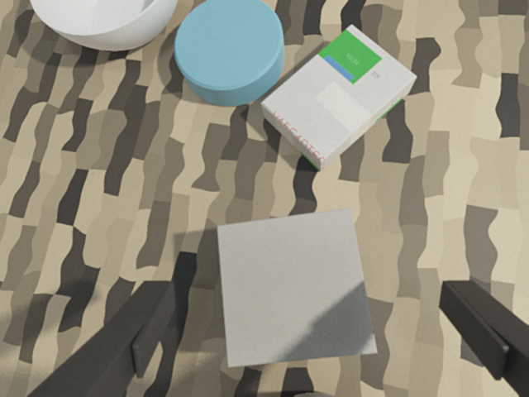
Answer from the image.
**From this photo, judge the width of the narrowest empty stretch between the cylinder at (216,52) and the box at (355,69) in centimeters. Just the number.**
1.1

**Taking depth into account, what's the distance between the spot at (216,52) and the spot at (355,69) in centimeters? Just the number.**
7.6

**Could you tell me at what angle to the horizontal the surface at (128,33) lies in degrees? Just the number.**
79

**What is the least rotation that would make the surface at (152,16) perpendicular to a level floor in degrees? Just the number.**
9

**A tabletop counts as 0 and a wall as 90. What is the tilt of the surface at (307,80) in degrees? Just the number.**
0

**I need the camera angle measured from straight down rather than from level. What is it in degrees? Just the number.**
16

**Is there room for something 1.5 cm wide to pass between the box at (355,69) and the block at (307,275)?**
Yep.

